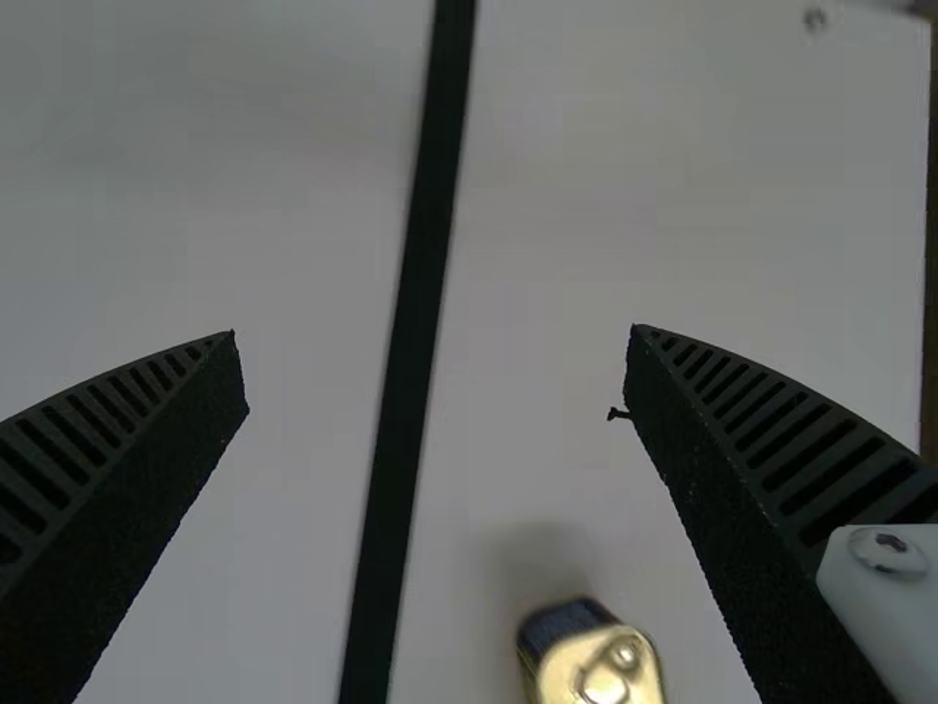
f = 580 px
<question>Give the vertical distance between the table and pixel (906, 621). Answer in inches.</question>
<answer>It's 9.6 inches up.</answer>
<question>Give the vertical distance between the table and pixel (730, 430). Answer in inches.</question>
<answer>It's 8.3 inches up.</answer>
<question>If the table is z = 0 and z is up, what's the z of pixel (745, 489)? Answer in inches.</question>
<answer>Its height is 8.7 inches.</answer>
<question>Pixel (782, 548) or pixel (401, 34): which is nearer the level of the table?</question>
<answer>Pixel (401, 34) is lower.</answer>
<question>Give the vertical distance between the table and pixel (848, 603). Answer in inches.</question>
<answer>Its height is 9.4 inches.</answer>
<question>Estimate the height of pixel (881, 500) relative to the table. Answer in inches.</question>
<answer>It's 9.0 inches up.</answer>
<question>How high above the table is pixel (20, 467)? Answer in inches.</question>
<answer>It's 7.9 inches up.</answer>
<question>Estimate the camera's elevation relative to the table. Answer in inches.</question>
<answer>The camera is at 11.4 inches.</answer>
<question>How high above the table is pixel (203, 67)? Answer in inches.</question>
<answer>Its height is 0.0 inches.</answer>
